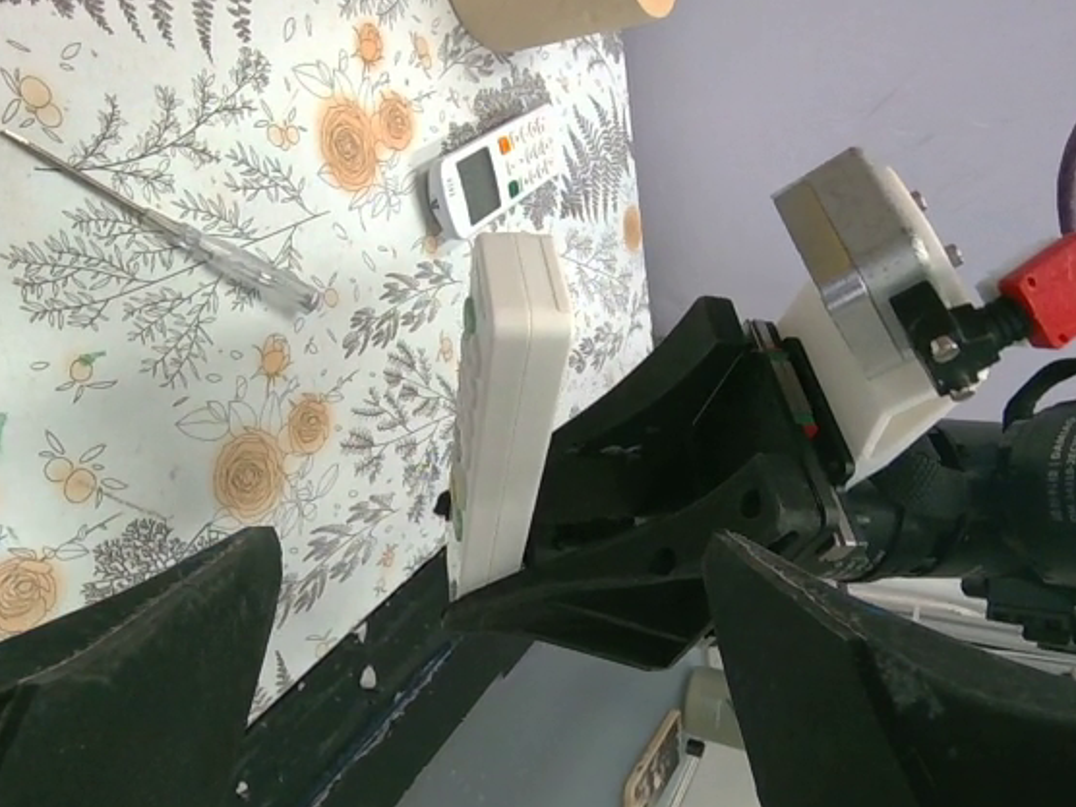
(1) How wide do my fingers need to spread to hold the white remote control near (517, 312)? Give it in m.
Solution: 0.024
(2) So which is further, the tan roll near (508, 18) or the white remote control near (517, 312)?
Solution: tan roll
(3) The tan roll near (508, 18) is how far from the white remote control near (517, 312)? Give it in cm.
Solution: 35.7
